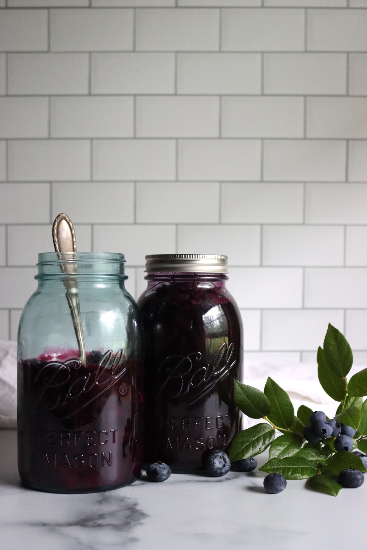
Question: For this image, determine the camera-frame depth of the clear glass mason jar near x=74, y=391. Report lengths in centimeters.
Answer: Roughly 72.8cm.

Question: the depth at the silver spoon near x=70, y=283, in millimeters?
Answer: Approximately 753mm.

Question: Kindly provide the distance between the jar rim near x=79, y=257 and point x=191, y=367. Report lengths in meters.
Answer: Roughly 0.160m.

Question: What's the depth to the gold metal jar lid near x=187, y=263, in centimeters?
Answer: The depth is 79.3cm.

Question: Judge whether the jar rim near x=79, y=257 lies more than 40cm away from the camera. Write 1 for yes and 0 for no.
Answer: 1

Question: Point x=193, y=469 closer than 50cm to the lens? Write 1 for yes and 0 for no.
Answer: 0

